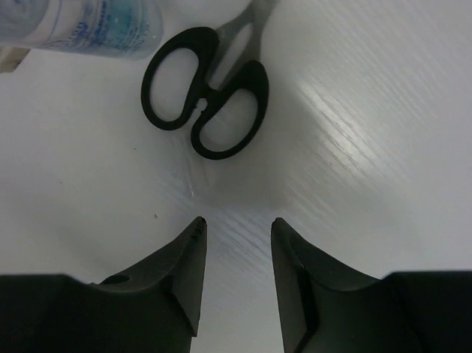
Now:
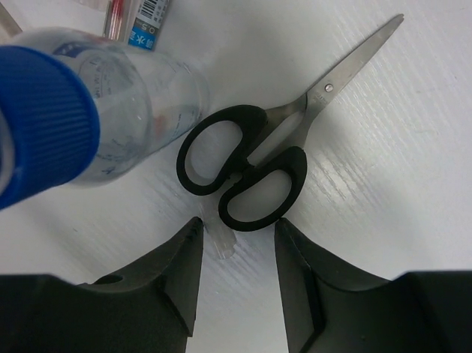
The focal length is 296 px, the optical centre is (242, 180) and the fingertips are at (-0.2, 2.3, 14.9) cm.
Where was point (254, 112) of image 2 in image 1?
[205, 34]
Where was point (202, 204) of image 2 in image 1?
[175, 138]
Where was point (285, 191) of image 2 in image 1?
[252, 111]
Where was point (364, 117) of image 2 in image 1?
[317, 10]
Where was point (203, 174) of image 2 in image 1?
[170, 108]
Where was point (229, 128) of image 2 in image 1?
[184, 56]
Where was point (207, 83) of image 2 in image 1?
[160, 8]
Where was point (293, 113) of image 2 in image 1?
[244, 26]
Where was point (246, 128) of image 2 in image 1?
[201, 52]
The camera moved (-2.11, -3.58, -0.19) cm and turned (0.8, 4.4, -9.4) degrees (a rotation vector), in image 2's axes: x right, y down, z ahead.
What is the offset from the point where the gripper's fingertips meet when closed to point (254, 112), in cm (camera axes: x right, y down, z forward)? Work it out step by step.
In image 1: (205, 34)
Lens distortion: small
Corrected for the turn = (205, 34) rotated by (-0.8, -4.4, 9.4) degrees = (206, 32)
Disparity in y = 32 - 112 = -80 px
Pixels from centre = 32 - 180 = -148 px
Depth = (focal length * move down - pixels from centre * move ahead) / disparity = (296 * (-3.58) - (-148) * (-0.19)) / (-80) = (-1059.68 - 28.12) / (-80) = -1087.8 / (-80) = 13.6 cm
Right of the camera = (x - centre x) * depth / focal length = (254 - 242) * 13.6 / 296 = 0.6 cm
Down from the camera = (y - centre y) * depth / focal length = (112 - 180) * 13.6 / 296 = -3.1 cm
Offset = (right, down, depth) - fingertips = (0.6, -3.1, 13.6) - (-0.2, 2.3, 14.9) = (0.8, -5.4, -1.3) cm
Between the fingers? no
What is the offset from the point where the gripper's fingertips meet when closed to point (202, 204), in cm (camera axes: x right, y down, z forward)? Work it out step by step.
In image 1: (175, 138)
Lens distortion: small
Corrected for the turn = (175, 138) rotated by (-0.8, -4.4, 9.4) degrees = (159, 129)
Disparity in y = 129 - 204 = -75 px
Pixels from centre = 129 - 180 = -51 px
Depth = (focal length * move down - pixels from centre * move ahead) / disparity = (296 * (-3.58) - (-51) * (-0.19)) / (-75) = (-1059.68 - 9.69) / (-75) = -1069.37 / (-75) = 14.3 cm
Right of the camera = (x - centre x) * depth / focal length = (202 - 242) * 14.3 / 296 = -1.9 cm
Down from the camera = (y - centre y) * depth / focal length = (204 - 180) * 14.3 / 296 = 1.2 cm
Offset = (right, down, depth) - fingertips = (-1.9, 1.2, 14.3) - (-0.2, 2.3, 14.9) = (-1.7, -1.1, -0.6) cm
Between the fingers? maybe
